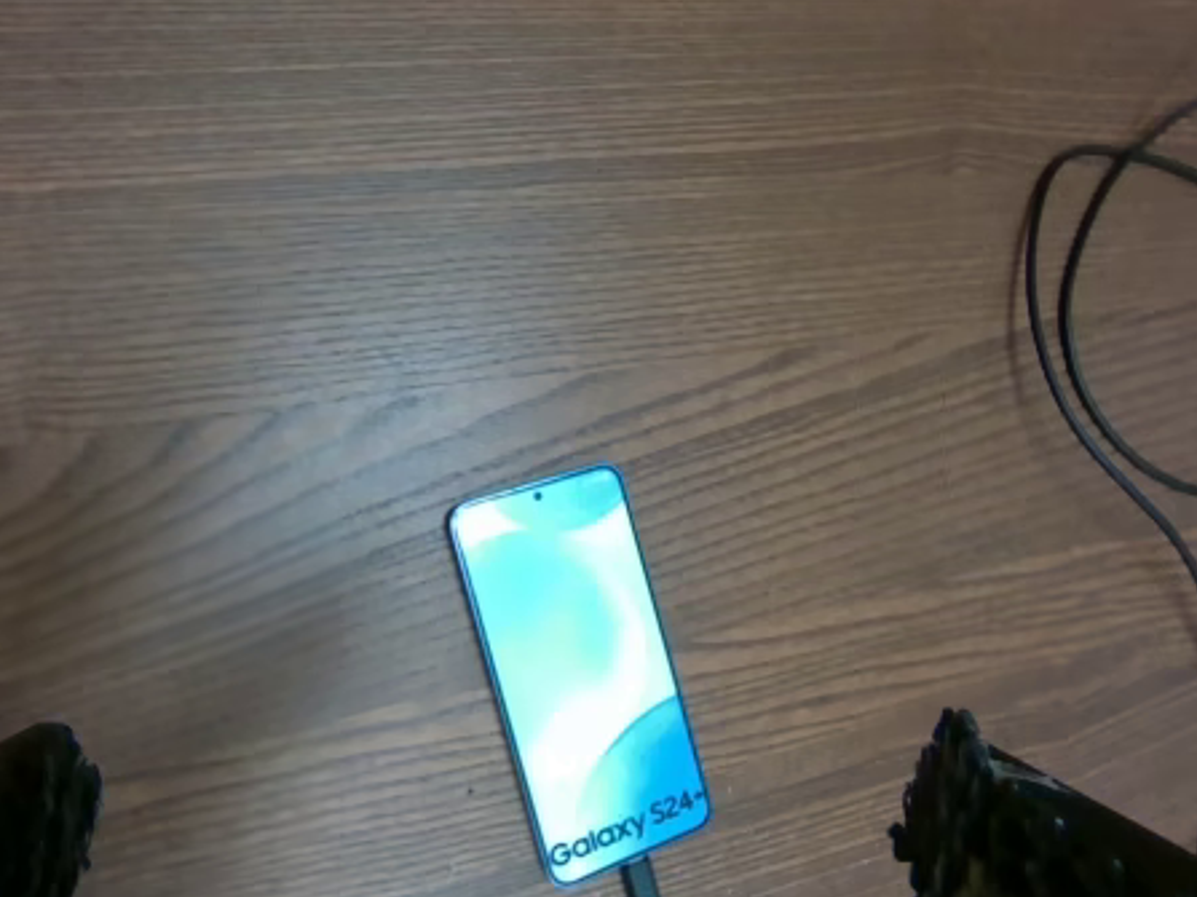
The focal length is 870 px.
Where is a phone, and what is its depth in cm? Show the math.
Location: (544, 536)
Edge pixels: (530, 485), (633, 857)
Apparent span = √((633 - 530)² + (857 - 485)²) = 386 px
Actual span ≈ 15.7 cm
Depth = focal length · actual span / apparent span = 870 · 15.7 / 386 = 35.4 cm
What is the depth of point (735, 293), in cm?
39.7
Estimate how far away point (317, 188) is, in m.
0.345
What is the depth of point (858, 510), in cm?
40.8
